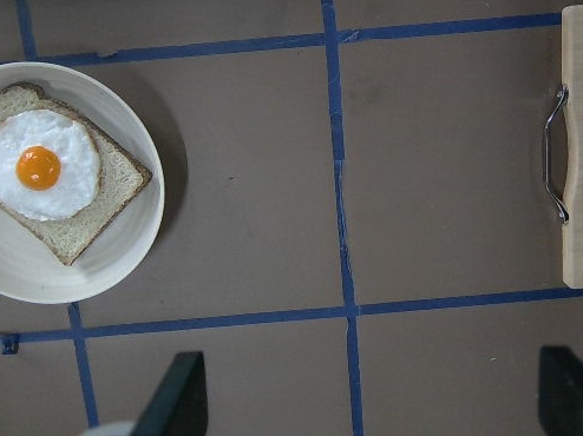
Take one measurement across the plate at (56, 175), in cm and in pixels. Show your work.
Actual size ≈ 19.7 cm
Endpoints: (56, 66), (56, 302)
Size in the image = 302 - 66 = 236 px
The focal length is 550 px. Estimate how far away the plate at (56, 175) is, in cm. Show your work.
Distance = focal length · actual size / size in the image = 550 · 19.7 / 236 = 45.9 cm
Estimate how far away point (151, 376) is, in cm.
50.2
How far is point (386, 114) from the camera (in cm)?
46.0
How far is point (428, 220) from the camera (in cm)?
47.7
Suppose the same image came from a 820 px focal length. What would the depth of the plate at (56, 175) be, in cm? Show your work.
Distance = focal length · actual size / size in the image = 820 · 19.7 / 236 = 68.4 cm
